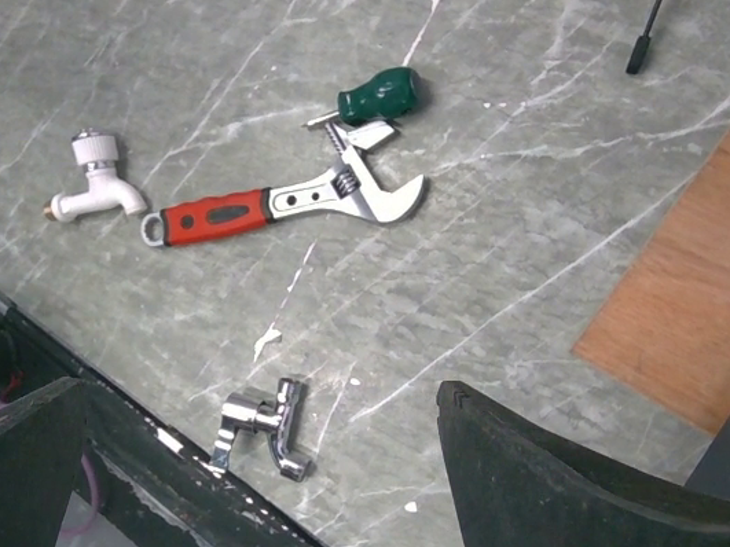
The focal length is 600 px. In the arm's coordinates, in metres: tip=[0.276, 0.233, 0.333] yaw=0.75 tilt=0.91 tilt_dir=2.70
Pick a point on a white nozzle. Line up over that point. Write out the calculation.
White nozzle: at (110, 193)
Spot straight below the gripper: (466, 318)
Offset right in the picture ≈ -0.307 m
Offset up in the picture ≈ 0.109 m
Picture right, in the arm's axes = (cos(yaw), sin(yaw)) = (cos(0.75), sin(0.75)) = (0.732, 0.682)
Picture up, in the arm's axes = (-sin(yaw), cos(yaw)) = (-0.682, 0.732)
Move = offset right × picture right + offset up × picture up = -0.307 × (0.732, 0.682) + 0.109 × (-0.682, 0.732) = (-0.299, -0.130) m
New position = tip + move = (0.276, 0.233) + (-0.299, -0.130) = (-0.023, 0.103) m
Length of the move = √((-0.299)² + (-0.130)²) = 0.326 m
Lined up already (within 0.02 m)? 0.326 ≥ 0.02, so no
